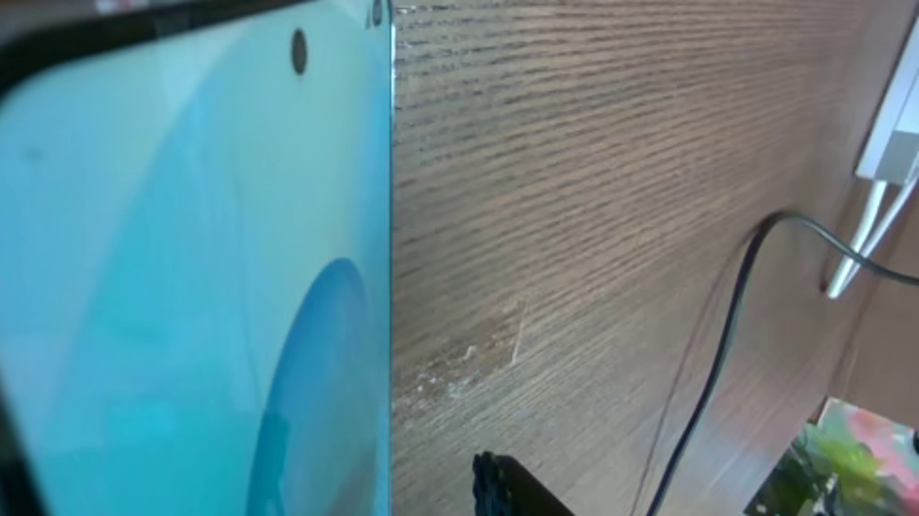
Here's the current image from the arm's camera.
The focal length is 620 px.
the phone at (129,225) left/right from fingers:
Left: 2.1 cm.
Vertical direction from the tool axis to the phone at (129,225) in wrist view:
Up.
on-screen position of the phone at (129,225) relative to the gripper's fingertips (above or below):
Above.
